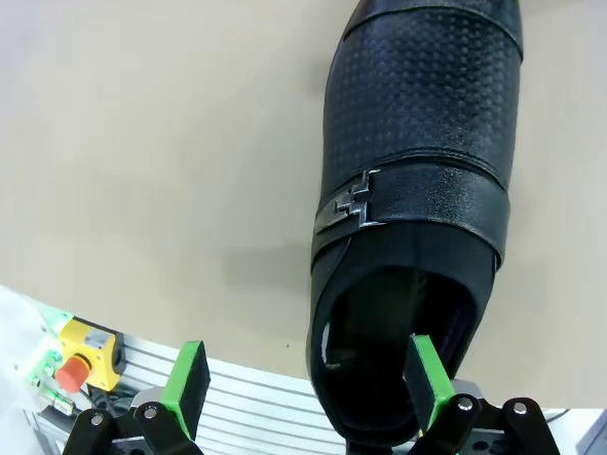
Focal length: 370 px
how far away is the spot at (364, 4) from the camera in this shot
160 millimetres.
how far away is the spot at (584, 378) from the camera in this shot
245 millimetres.
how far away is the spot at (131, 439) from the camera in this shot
89 millimetres.
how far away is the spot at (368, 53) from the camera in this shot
151 millimetres.
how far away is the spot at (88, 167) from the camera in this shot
219 millimetres.
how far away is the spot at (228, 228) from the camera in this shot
225 millimetres.
